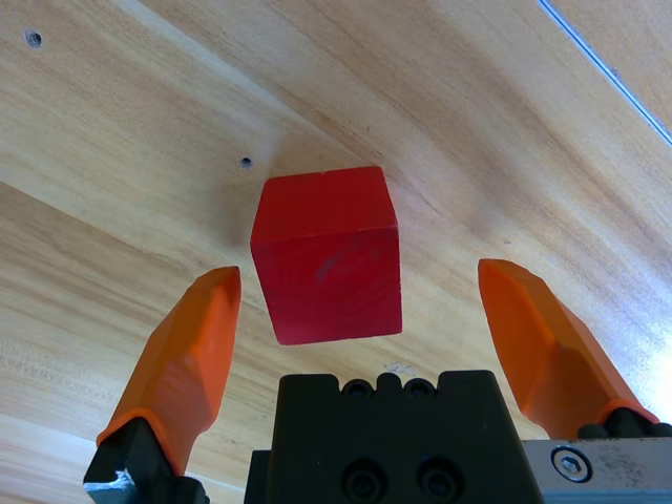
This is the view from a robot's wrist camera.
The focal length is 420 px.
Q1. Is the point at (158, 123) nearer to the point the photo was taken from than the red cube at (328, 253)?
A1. nope

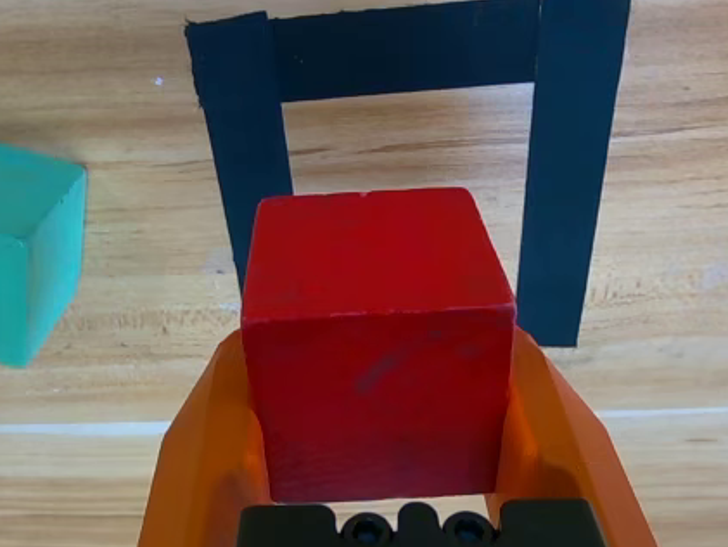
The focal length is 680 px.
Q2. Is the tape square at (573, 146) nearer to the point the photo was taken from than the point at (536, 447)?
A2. nope

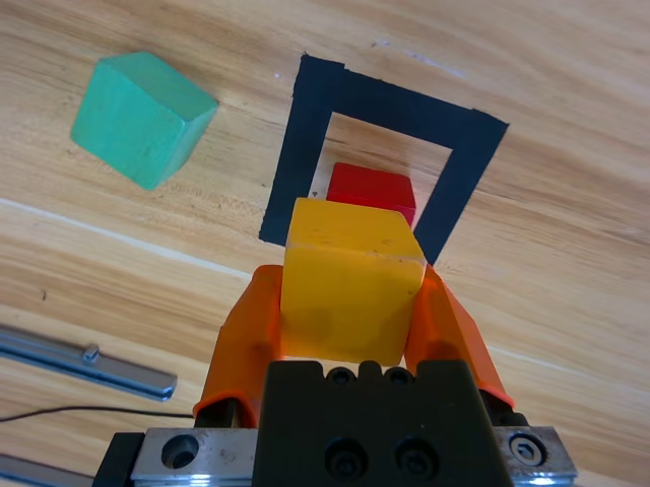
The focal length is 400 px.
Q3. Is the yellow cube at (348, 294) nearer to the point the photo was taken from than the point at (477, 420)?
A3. nope

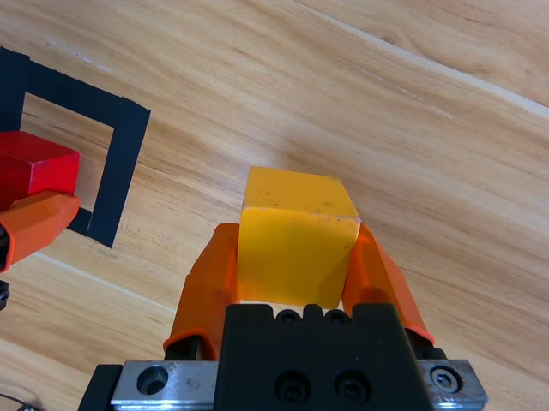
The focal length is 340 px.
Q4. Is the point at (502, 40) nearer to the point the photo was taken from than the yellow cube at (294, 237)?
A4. nope

